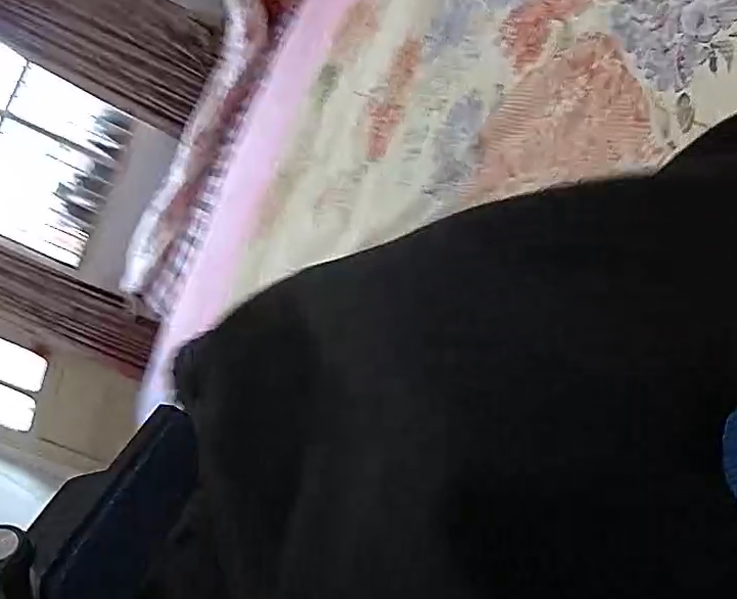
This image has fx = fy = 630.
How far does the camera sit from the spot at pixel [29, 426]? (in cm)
375.7 cm
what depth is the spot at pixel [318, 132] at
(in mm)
592 mm
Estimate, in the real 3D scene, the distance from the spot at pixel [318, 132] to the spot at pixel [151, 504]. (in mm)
530 mm
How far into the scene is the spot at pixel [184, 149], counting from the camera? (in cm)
298.3 cm
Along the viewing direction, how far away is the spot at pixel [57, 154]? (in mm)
3734 mm
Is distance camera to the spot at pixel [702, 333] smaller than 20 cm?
yes
